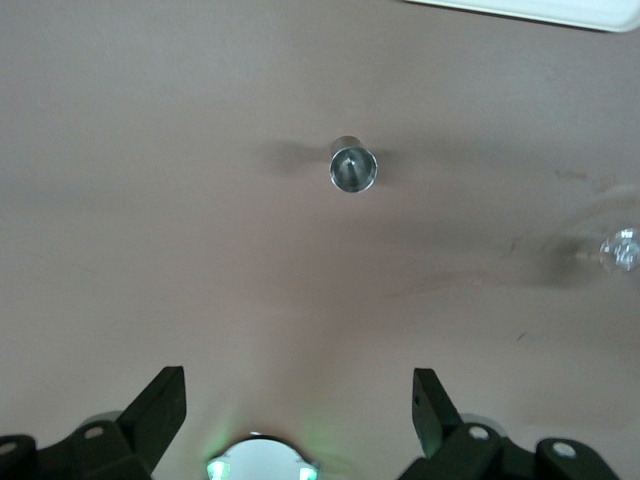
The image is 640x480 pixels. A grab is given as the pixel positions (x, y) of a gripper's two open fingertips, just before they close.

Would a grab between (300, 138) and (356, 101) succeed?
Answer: No

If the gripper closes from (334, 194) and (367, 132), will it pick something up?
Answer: Yes

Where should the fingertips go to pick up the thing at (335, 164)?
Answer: [[321, 178], [380, 150]]

